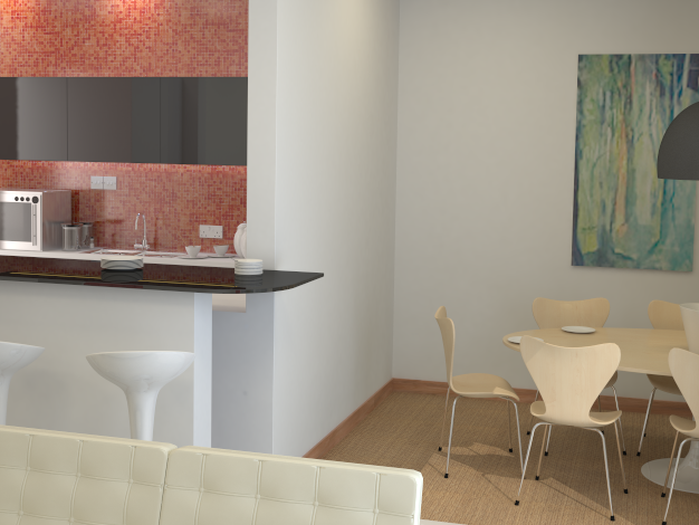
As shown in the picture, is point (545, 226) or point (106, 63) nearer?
point (545, 226)

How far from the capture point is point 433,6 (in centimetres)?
718

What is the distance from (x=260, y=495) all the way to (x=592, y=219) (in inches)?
181

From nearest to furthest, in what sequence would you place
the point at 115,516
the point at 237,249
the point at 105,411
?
the point at 115,516 → the point at 105,411 → the point at 237,249

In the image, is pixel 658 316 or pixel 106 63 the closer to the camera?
pixel 658 316

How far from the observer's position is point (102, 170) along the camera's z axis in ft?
26.7

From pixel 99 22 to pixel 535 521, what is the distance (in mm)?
5301

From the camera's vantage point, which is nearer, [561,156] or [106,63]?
[561,156]

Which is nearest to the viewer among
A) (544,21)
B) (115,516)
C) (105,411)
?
(115,516)

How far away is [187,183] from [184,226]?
0.34m

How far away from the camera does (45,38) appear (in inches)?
321

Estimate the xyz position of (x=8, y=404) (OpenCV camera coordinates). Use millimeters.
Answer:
(-1661, 691, 4895)

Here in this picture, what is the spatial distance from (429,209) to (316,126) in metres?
1.96

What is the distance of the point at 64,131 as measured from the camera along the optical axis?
778cm

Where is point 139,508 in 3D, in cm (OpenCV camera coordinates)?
(-64, 74, 305)

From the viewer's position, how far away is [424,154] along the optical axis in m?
7.32

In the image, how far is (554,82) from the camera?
22.9 feet

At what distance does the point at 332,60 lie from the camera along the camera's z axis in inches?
228

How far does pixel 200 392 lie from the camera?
4660mm

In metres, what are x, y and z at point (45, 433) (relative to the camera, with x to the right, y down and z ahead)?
(-0.97, 0.54, 3.19)

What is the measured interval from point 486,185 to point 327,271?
5.98 feet

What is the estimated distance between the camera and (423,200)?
7.36m

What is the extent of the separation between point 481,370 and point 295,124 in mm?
2903
